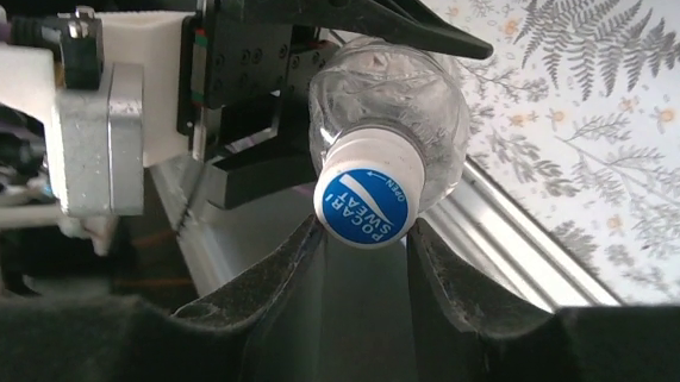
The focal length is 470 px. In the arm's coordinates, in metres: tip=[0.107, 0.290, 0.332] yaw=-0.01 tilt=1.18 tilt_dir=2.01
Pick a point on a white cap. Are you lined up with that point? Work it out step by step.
White cap: pixel (372, 177)
Where the gripper would land if lowered straight down: (664, 223)
Gap right in the image ≈ 0.021 m, ignoring height (the point only appears left of the landing spot because of the viewpoint)
Gap up in the image ≈ 0.012 m
Image right, in the arm's axes = (cos(yaw), sin(yaw)) = (cos(-0.01), sin(-0.01)) = (1.000, -0.010)
Image up, in the arm's axes = (-sin(yaw), cos(yaw)) = (0.010, 1.000)
Move = gap right × image right + gap up × image up = 0.021 × (1.000, -0.010) + 0.012 × (0.010, 1.000) = (0.021, 0.012) m
Goal = tip + move = (0.107, 0.290) + (0.021, 0.012) = (0.128, 0.302) m
Length of the move = √(0.021² + 0.012²) = 0.024 m
Lined up (within 0.02 m)? 0.024 ≥ 0.02, so no
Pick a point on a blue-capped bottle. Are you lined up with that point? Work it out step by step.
Blue-capped bottle: pixel (387, 102)
Where the gripper would land if lowered straight down: (664, 223)
Gap right in the image ≈ 0.002 m
Gap up in the image ≈ 0.041 m
Image right, in the arm's axes = (cos(yaw), sin(yaw)) = (cos(-0.01), sin(-0.01)) = (1.000, -0.010)
Image up, in the arm's axes = (-sin(yaw), cos(yaw)) = (0.010, 1.000)
Move = gap right × image right + gap up × image up = 0.002 × (1.000, -0.010) + 0.041 × (0.010, 1.000) = (0.002, 0.041) m
Goal = tip + move = (0.107, 0.290) + (0.002, 0.041) = (0.109, 0.331) m
Length of the move = √(0.002² + 0.041²) = 0.041 m
Lined up (within 0.02 m)? 0.041 ≥ 0.02, so no
